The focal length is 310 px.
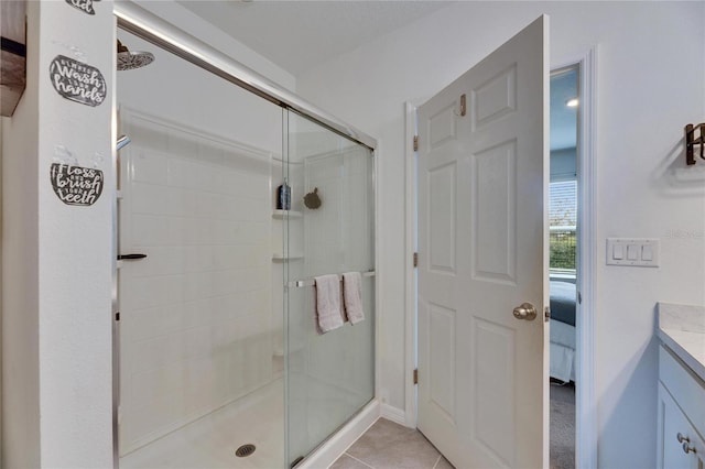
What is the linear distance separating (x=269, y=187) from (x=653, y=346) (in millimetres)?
2363

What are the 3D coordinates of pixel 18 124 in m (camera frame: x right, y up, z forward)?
(-0.73, 0.24, 0.66)

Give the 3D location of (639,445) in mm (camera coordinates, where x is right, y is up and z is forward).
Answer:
(1244, -914, 1322)

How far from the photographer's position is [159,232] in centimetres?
176

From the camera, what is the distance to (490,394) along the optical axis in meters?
1.40

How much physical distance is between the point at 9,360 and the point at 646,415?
7.32 ft

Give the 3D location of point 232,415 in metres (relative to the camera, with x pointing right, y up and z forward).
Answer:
(-0.79, -1.19, 2.01)

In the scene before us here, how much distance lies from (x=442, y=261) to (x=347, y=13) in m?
1.63

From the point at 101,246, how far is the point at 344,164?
1413mm

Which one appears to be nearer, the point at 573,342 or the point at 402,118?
the point at 402,118

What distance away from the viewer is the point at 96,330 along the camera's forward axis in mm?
612

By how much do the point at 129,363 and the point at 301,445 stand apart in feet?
3.29

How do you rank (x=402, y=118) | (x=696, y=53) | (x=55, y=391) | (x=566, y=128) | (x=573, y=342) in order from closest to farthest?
1. (x=55, y=391)
2. (x=696, y=53)
3. (x=402, y=118)
4. (x=573, y=342)
5. (x=566, y=128)

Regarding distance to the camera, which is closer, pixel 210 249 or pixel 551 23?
pixel 551 23

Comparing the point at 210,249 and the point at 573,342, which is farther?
the point at 573,342

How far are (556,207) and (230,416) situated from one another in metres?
4.67

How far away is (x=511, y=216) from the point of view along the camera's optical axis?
1.31 m

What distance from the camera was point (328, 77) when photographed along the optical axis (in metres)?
2.39

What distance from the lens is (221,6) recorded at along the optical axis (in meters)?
1.82

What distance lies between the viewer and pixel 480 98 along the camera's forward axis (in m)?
1.45

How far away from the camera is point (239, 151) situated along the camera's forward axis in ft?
7.23

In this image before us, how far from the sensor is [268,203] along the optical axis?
7.78 feet

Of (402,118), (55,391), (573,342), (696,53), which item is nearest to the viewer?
(55,391)
